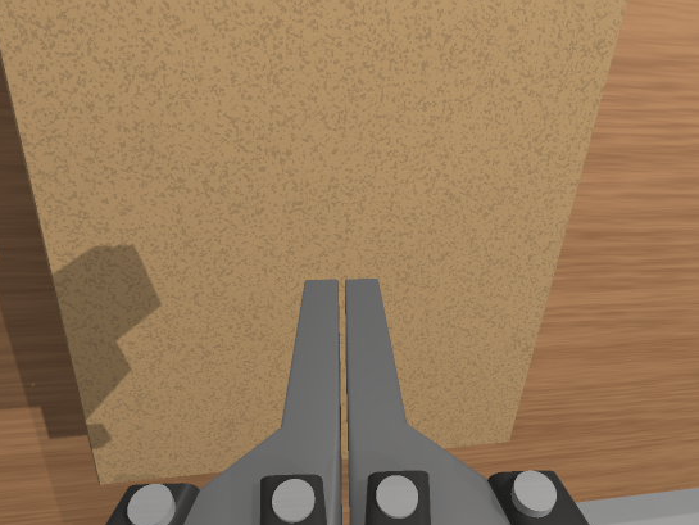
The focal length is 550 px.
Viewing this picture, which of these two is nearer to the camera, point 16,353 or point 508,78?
point 508,78

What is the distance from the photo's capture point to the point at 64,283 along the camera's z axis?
164 millimetres

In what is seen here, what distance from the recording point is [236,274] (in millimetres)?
172

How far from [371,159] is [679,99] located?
149 mm

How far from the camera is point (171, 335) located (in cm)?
17.9

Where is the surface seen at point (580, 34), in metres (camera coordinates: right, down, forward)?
(0.066, -0.065, 0.153)

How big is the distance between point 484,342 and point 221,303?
0.317 feet

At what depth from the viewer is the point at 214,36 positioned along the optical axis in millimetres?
138

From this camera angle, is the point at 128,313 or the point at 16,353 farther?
the point at 16,353

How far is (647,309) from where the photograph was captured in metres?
0.277

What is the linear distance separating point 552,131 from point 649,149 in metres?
0.094

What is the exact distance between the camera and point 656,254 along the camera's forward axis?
260 mm

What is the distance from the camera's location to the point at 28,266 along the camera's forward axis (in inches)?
8.31

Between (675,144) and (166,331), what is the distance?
0.722 ft

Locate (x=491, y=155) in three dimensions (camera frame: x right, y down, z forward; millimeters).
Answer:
(44, -33, 167)

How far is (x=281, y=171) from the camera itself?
6.21 inches

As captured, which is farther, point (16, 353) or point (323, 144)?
point (16, 353)
